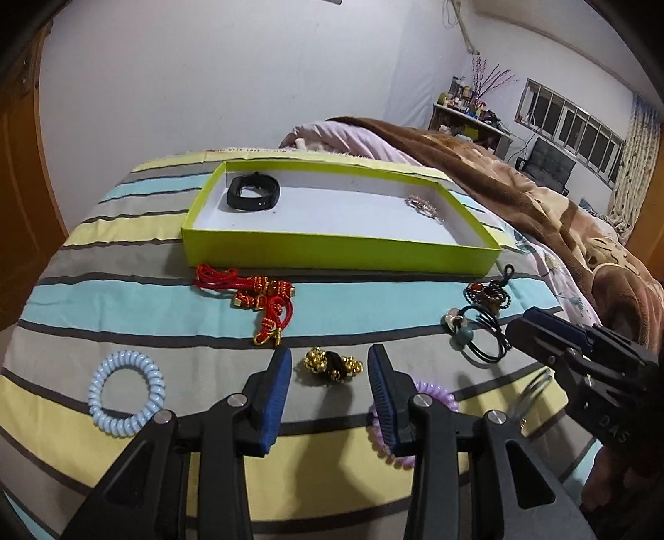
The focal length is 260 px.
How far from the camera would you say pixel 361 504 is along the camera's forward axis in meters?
0.087

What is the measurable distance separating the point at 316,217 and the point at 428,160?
0.517 metres

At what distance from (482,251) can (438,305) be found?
7.1cm

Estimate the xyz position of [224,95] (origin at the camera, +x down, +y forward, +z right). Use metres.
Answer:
(-0.880, 0.868, -0.479)

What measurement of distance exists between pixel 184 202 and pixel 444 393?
0.293 meters

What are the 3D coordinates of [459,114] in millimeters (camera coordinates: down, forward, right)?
(-1549, 1689, 1187)

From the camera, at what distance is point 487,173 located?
70.1 centimetres

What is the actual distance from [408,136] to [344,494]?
0.809 metres

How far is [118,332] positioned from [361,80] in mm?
1767

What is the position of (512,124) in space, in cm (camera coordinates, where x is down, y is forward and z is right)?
(-155.1, 159.2, 177.6)

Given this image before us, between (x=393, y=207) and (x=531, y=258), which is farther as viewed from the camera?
(x=531, y=258)

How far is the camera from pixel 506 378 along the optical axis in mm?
147

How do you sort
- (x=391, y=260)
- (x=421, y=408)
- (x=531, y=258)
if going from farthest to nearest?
1. (x=531, y=258)
2. (x=391, y=260)
3. (x=421, y=408)

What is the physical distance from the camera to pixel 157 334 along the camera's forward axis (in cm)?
13.1

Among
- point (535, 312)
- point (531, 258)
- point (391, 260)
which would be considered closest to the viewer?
point (535, 312)

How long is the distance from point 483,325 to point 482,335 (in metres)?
0.011

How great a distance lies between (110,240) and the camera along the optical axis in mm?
178

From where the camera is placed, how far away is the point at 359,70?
3.806ft

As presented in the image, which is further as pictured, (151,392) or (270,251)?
(270,251)

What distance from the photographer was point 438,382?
141 mm

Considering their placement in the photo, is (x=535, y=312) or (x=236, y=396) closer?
(x=236, y=396)

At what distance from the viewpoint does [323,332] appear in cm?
15.6

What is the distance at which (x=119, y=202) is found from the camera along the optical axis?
0.743 feet
